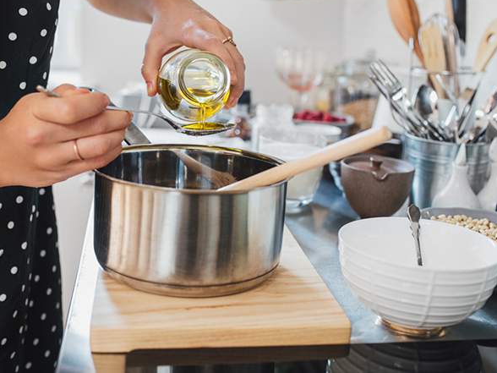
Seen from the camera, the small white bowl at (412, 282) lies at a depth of 0.911 meters.
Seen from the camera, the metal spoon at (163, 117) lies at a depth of 1.038 meters.
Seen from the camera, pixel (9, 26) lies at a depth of 1.094 meters.
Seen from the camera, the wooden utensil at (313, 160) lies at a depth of 0.981 meters.
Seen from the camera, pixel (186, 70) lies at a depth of 1.132 meters.
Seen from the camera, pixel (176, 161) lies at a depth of 1.098 meters.
